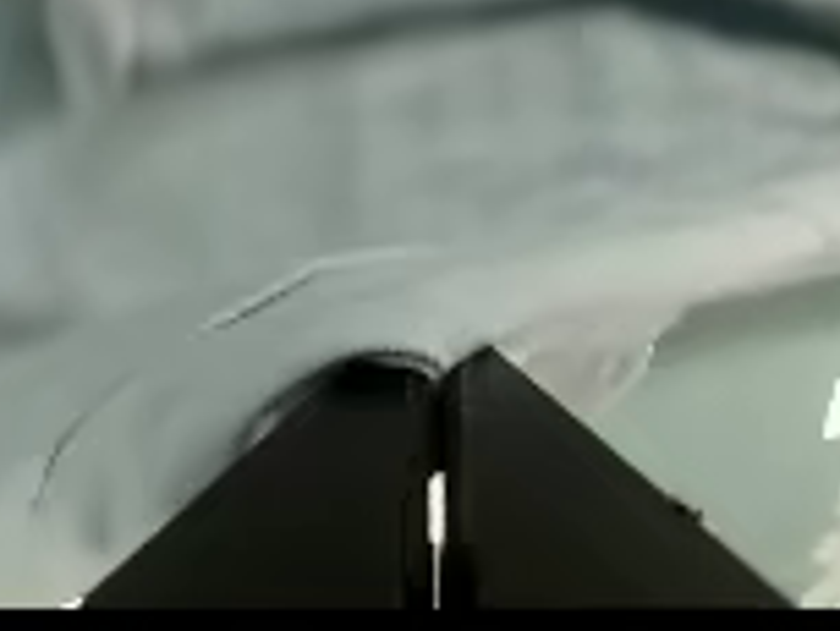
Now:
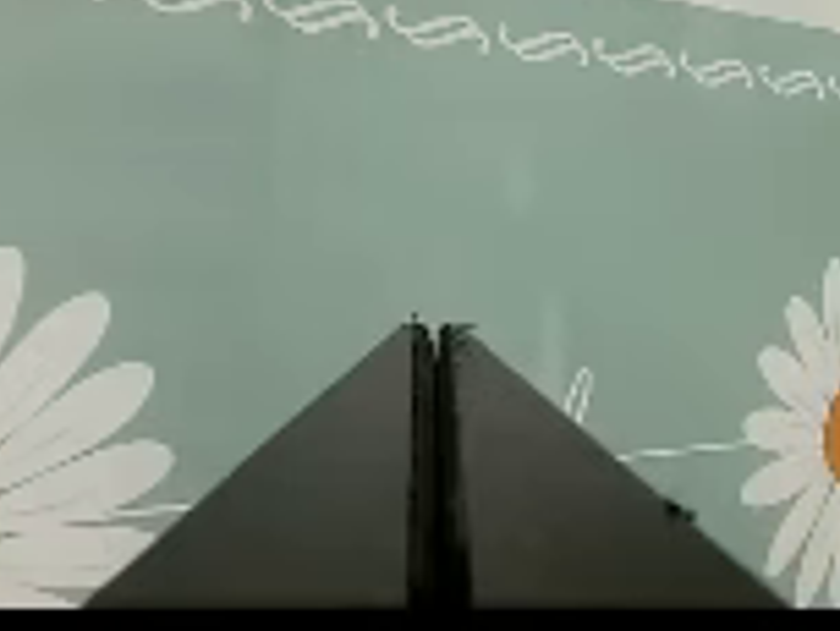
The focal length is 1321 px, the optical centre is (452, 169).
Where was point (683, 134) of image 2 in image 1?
[824, 322]
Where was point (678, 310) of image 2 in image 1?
[786, 465]
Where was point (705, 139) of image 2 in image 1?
[839, 322]
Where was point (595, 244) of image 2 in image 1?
[738, 424]
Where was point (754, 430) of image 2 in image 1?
[820, 548]
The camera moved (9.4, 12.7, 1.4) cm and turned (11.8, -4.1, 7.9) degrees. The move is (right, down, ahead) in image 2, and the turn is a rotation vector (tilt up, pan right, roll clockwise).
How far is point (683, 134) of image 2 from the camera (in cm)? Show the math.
Same point in image 1: (824, 322)
Lens distortion: small
With the camera's turn undone = (824, 322) rotated by (-11.8, 4.1, -7.9) degrees = (985, 551)
Shift in y = 551 − 134 = 417 px
Pixels from centre = 551 − 169 = 382 px
Depth = (focal length × move down − pixels from centre × move ahead) ÷ shift = (1321 × 12.7 − 382 × 1.4) ÷ 417 = (16776.7 − 534.8) ÷ 417 = 16241.9 ÷ 417 = 38.9 cm
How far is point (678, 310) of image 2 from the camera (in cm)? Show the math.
Same point in image 1: (786, 465)
Lens distortion: small
With the camera's turn undone = (786, 465) rotated by (-11.8, 4.1, -7.9) degrees = (977, 717)
Shift in y = 717 − 310 = 407 px
Pixels from centre = 717 − 169 = 548 px
Depth = (focal length × move down − pixels from centre × move ahead) ÷ shift = (1321 × 12.7 − 548 × 1.4) ÷ 407 = (16776.7 − 767.2) ÷ 407 = 16009.5 ÷ 407 = 39.3 cm
